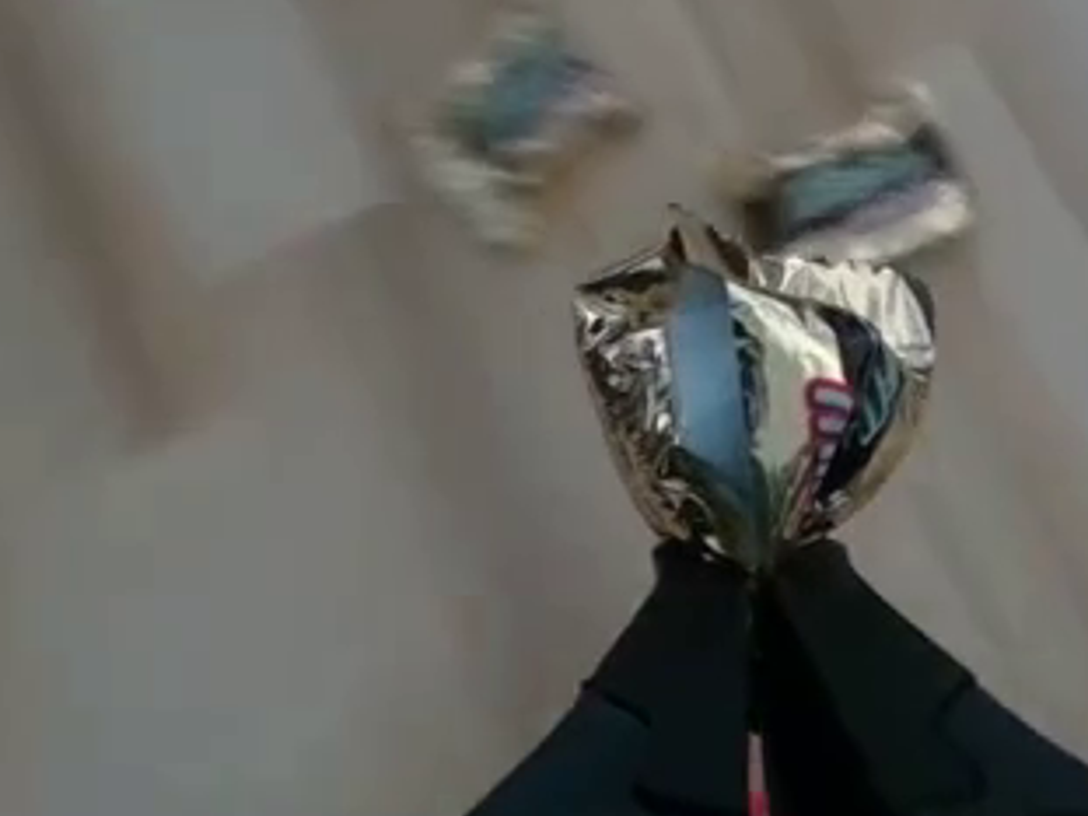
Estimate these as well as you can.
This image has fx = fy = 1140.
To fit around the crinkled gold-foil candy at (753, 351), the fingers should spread 3 cm.
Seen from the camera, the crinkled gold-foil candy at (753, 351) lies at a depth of 10 cm.
